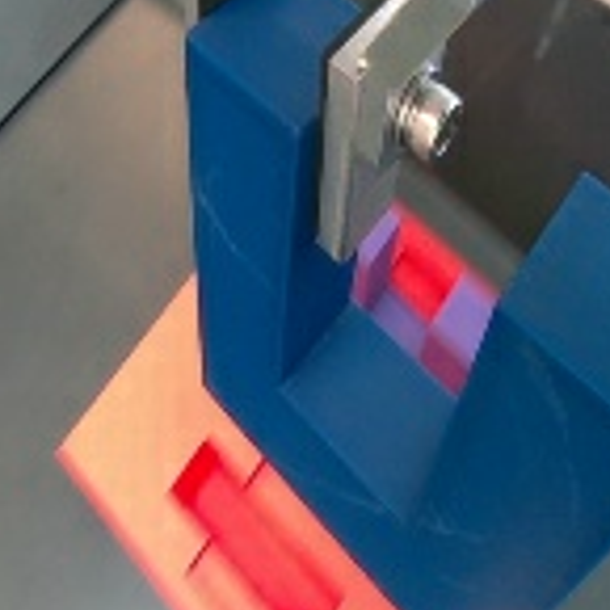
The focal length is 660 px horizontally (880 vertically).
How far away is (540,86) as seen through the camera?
16.40 inches

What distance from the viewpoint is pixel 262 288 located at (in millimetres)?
146

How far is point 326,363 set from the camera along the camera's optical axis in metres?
0.169

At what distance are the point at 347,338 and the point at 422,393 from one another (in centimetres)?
2.2

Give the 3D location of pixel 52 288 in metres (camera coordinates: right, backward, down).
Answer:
(-0.187, -0.474, -0.009)

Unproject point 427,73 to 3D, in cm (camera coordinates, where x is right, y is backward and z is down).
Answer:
(2.0, -11.0, -2.9)

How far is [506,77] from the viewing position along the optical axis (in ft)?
1.412

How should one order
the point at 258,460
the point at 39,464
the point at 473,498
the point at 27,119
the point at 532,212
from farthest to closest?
the point at 27,119 → the point at 532,212 → the point at 39,464 → the point at 258,460 → the point at 473,498

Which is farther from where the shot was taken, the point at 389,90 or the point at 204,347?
the point at 204,347

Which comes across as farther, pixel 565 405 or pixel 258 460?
pixel 258 460

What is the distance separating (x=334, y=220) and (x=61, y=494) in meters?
0.360

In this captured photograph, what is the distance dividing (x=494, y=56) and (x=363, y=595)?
0.863ft

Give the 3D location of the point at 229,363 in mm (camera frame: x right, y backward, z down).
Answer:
(-20, -174, 12)

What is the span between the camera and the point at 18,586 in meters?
0.407

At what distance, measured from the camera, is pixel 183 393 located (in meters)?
0.395

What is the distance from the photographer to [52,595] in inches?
16.00

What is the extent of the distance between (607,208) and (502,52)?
340mm

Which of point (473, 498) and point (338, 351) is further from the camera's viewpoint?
point (338, 351)

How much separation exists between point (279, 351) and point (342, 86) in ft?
0.194

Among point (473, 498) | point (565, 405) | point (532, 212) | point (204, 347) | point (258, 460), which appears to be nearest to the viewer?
point (565, 405)

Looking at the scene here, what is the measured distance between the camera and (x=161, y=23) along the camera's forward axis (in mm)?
554

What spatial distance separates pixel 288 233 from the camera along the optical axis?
0.429ft

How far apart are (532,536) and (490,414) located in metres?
0.021
